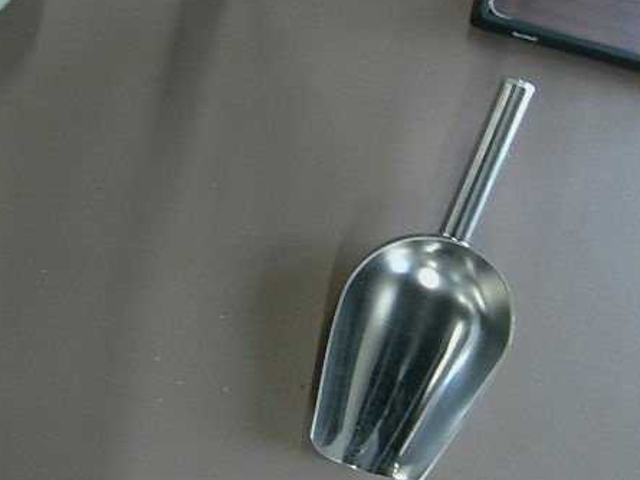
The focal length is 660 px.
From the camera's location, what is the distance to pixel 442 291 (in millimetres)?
389

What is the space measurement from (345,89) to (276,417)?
20.1 cm

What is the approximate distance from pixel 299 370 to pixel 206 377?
5.6cm

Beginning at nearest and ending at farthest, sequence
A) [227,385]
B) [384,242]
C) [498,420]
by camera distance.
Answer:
[384,242] → [227,385] → [498,420]

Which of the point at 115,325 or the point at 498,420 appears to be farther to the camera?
the point at 498,420

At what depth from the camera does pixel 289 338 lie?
40.1 cm

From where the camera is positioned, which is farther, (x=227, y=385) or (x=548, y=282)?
(x=548, y=282)

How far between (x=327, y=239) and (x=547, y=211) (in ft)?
0.459

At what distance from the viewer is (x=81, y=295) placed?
0.379m

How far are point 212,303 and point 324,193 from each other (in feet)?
0.310

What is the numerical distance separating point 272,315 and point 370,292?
0.204 feet

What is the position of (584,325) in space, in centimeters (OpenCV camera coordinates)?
(16.4, 5.3, 43.1)

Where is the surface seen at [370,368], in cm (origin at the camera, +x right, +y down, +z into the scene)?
(2.8, 7.3, 38.9)

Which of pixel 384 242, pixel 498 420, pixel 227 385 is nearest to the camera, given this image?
pixel 384 242

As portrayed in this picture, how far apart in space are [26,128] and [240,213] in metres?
0.135

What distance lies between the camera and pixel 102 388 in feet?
1.253

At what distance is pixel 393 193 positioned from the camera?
410 mm

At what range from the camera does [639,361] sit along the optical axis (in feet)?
1.436

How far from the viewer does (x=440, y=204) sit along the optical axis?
0.415 m

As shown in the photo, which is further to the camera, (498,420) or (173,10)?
(498,420)

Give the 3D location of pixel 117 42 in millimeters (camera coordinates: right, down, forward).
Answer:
(-120, -117, 382)

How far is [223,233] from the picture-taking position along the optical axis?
15.48 inches

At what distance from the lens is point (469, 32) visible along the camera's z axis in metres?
0.418
